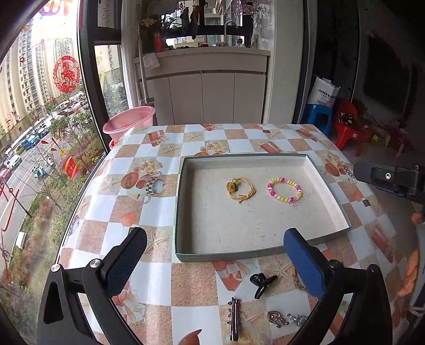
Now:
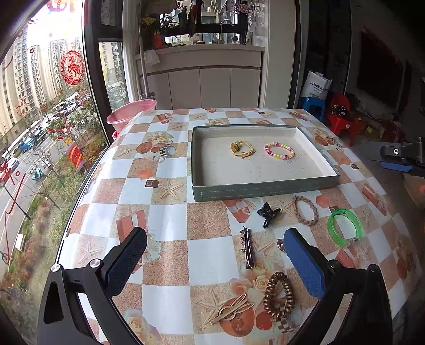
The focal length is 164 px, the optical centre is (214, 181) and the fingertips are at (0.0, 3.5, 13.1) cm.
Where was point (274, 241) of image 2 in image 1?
[264, 311]
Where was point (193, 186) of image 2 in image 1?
[176, 252]
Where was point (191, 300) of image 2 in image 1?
out of view
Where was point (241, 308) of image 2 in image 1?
out of view
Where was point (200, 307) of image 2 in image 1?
out of view
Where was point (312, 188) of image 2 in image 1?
[317, 242]
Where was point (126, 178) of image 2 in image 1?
[108, 222]
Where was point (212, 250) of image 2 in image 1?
[196, 318]
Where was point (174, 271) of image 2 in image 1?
[158, 334]
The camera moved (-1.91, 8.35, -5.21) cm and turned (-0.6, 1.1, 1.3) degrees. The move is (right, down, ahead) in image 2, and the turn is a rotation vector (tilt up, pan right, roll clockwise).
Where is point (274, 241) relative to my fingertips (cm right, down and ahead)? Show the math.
Match in image 1: (264, 311)
Lens distortion: too large to triangulate
Depth ≈ 21.6 cm
Right of the camera ≈ 8.7 cm
Down from the camera ≈ 8.6 cm
Offset = (right, down, depth) - fingertips = (8.7, 8.6, 21.6) - (0.0, 3.5, 13.1) = (8.7, 5.1, 8.5) cm
Between the fingers? no
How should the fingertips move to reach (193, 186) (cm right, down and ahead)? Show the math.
Match in image 1: (176, 252)
Lens distortion: too large to triangulate
Depth ≈ 24.4 cm
Right of the camera = (x - centre x) · depth / focal length = (193 - 214) · 24.4 / 164 = -3.1 cm
Down from the camera = (y - centre y) · depth / focal length = (186 - 181) · 24.4 / 164 = 0.7 cm
Offset = (right, down, depth) - fingertips = (-3.1, 0.7, 24.4) - (0.0, 3.5, 13.1) = (-3.1, -2.8, 11.3) cm
Between the fingers? no
